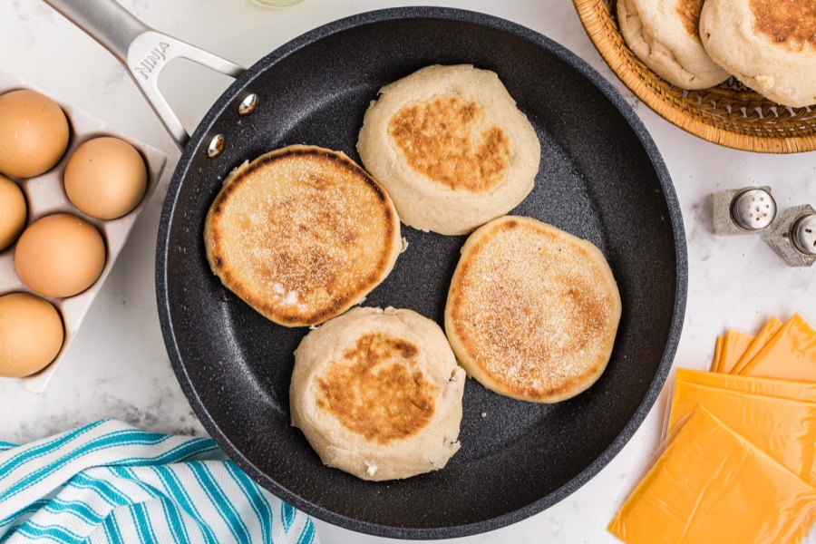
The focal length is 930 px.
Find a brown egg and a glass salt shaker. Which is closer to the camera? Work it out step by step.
Brown egg: at (60, 256), depth ≈ 42.8 cm
Glass salt shaker: at (743, 210), depth ≈ 48.8 cm
Depths: 42.8 < 48.8
Closer: brown egg
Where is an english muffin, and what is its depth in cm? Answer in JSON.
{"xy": [302, 234], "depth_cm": 46.5}
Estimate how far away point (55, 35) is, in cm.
48.2
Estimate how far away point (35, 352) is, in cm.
43.0
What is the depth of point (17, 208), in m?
0.441
